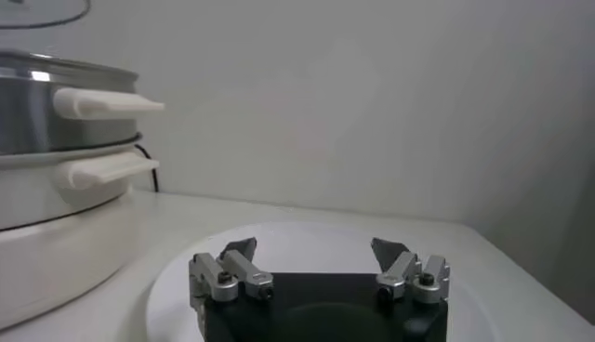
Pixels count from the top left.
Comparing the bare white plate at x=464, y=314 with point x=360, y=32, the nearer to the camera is the bare white plate at x=464, y=314.
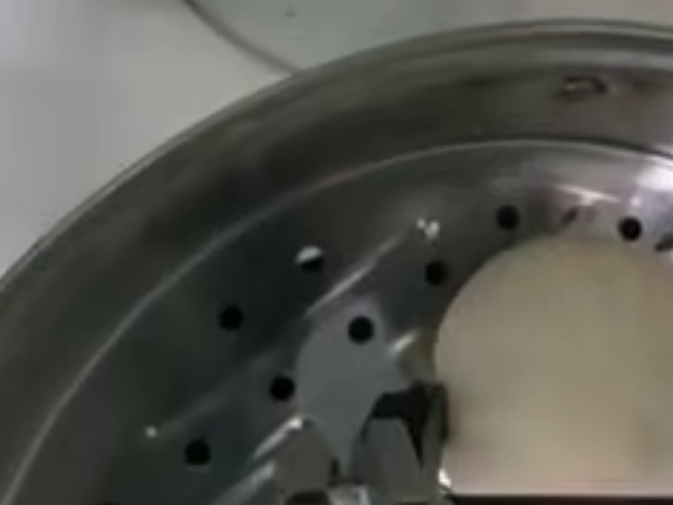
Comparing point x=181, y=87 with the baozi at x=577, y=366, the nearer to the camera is the baozi at x=577, y=366.
